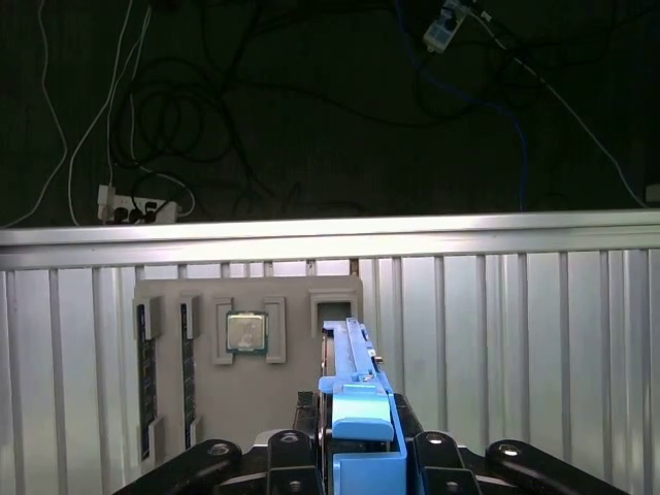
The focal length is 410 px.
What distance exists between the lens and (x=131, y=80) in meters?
1.20

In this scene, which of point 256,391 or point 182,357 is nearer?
point 182,357

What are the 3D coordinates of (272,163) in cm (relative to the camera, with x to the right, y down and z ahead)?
(-16.9, -26.4, 120.5)

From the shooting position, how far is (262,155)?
1204mm

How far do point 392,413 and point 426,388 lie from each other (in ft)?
0.90

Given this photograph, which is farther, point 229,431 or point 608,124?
point 608,124

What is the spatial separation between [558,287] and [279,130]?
0.98m

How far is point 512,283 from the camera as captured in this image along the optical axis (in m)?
0.39

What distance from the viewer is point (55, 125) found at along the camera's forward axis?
120.3 cm

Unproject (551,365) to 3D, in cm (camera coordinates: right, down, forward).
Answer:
(21.2, 10.8, 38.7)

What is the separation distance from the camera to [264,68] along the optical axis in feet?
3.93

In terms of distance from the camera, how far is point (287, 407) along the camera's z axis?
37.5cm

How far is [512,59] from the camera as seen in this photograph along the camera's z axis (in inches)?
47.98

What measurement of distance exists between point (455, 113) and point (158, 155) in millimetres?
894

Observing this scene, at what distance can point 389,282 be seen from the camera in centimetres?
38.2

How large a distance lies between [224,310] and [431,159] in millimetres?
1001

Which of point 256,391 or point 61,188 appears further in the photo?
point 61,188

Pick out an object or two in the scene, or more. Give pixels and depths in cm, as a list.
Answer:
- power strip [135, 205]: 117.4 cm
- disk [357, 371]: 16.3 cm
- processor chip [246, 332]: 36.0 cm
- fixture tray [246, 402]: 37.4 cm
